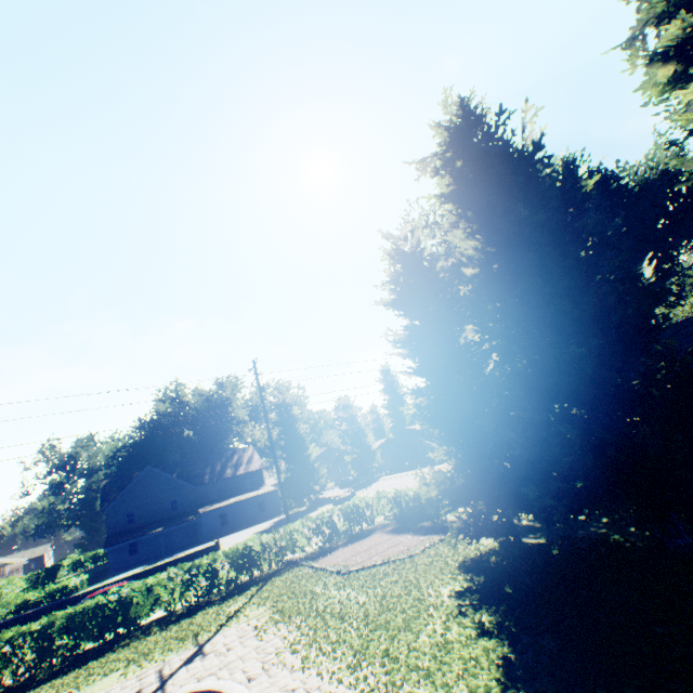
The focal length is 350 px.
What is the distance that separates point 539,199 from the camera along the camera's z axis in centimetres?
962

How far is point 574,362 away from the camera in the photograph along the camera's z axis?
332 inches

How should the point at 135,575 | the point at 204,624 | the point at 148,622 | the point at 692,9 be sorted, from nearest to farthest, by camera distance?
the point at 692,9
the point at 204,624
the point at 148,622
the point at 135,575

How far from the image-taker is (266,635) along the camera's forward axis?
10.3 m

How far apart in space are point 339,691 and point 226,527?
144 feet

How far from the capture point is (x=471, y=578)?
31.8ft

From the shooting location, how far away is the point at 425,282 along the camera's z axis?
42.3ft

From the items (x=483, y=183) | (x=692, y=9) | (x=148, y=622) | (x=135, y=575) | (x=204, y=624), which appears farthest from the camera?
(x=135, y=575)

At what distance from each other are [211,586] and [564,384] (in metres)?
17.0

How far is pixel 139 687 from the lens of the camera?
9453 millimetres

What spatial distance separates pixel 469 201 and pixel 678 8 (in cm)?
515

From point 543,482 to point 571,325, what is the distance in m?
3.97

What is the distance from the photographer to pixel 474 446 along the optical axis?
11.9 m

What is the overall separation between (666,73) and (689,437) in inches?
287

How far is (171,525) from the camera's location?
41656 millimetres

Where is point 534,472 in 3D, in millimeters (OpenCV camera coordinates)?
(4884, 3279, 9008)

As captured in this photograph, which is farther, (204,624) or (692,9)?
(204,624)

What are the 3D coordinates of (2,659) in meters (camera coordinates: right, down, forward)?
(-12.32, 11.23, 12.41)

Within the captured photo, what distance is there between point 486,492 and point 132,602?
50.1 feet

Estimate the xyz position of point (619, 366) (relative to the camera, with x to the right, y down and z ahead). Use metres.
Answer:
(6.76, 0.50, 8.57)

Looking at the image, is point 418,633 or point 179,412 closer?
point 418,633

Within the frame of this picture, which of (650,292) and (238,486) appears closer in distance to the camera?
(650,292)

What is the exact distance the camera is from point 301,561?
684 inches
